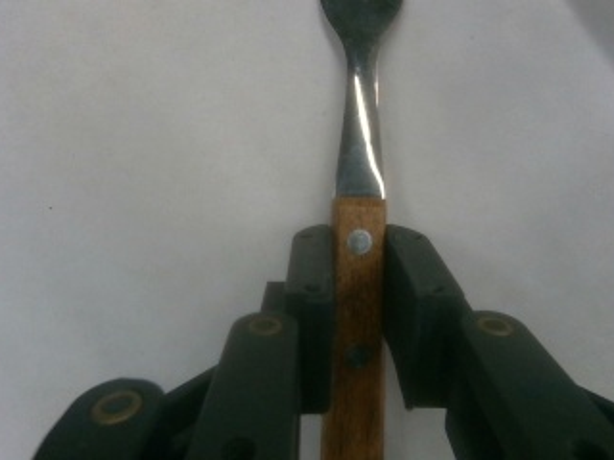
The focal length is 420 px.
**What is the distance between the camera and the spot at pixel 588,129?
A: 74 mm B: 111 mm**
B: 111 mm

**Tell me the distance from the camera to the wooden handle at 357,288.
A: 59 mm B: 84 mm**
B: 84 mm

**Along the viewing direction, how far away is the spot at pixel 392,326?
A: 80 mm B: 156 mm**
A: 80 mm

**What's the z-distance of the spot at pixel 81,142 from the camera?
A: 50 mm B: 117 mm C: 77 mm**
B: 117 mm

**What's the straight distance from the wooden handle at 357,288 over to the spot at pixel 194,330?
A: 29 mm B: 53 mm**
B: 53 mm

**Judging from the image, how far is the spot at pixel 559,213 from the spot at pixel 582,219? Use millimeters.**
6 mm

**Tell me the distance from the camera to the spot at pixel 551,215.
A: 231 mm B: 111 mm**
B: 111 mm

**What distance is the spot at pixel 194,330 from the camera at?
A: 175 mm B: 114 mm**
B: 114 mm

